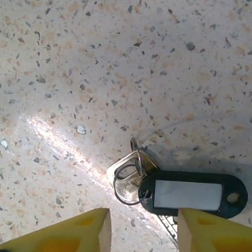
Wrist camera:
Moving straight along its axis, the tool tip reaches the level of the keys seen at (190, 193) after 1.1 inches.
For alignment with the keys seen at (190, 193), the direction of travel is right.
